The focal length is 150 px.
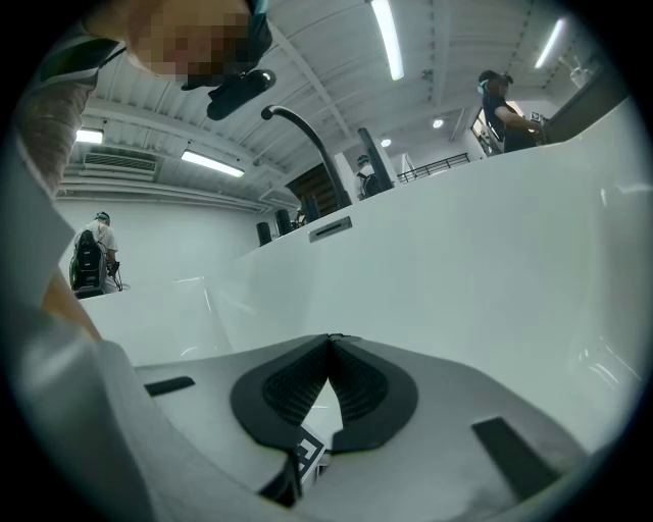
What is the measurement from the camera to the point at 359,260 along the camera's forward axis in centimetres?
31.4

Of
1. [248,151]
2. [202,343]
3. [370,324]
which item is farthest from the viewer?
[248,151]

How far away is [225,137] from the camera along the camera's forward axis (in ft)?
6.043

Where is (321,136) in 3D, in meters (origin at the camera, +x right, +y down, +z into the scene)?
(-0.101, -2.348, 2.552)

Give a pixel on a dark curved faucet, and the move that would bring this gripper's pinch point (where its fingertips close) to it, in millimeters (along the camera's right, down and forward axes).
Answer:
(305, 127), offset (-52, -403, 239)

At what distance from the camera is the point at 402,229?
273 millimetres

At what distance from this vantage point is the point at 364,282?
0.312 meters

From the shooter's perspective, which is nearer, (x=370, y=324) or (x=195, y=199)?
(x=370, y=324)

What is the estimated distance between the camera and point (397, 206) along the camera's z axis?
0.904ft

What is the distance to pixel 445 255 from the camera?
9.42 inches

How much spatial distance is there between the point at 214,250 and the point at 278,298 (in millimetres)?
3450

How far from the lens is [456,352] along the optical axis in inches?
8.89

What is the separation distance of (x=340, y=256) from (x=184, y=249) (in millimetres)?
3498

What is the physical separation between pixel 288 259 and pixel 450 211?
1.255 ft

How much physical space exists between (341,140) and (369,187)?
1753 mm

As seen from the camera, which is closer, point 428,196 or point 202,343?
point 428,196

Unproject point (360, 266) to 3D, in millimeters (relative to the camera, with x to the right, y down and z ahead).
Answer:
(70, 21, 314)

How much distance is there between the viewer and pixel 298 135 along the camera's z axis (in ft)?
7.802
